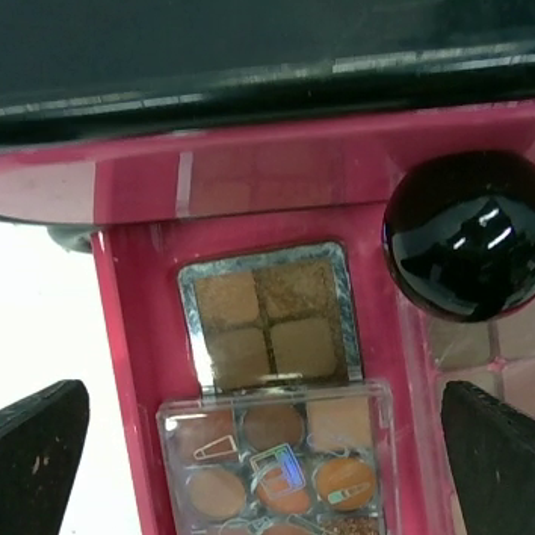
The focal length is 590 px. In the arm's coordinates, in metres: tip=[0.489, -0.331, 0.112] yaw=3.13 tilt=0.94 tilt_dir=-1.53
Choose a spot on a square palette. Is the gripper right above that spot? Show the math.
Square palette: at (278, 475)
Where the gripper would land: (272, 387)
Offset right in the picture ≈ 0.001 m
Offset up in the picture ≈ -0.027 m
Picture right, in the arm's axes = (cos(yaw), sin(yaw)) = (cos(3.13), sin(3.13)) = (-1.000, 0.012)
Picture up, in the arm's axes = (-sin(yaw), cos(yaw)) = (-0.012, -1.000)
Move = offset right × picture right + offset up × picture up = 0.001 × (-1.000, 0.012) + (-0.027) × (-0.012, -1.000) = (-0.001, 0.027) m
Goal = tip + move = (0.489, -0.331) + (-0.001, 0.027) = (0.488, -0.304) m
Distance to move = √((-0.001)² + 0.027²) = 0.027 m
Lined up (within 0.02 m)? 0.027 ≥ 0.02, so no
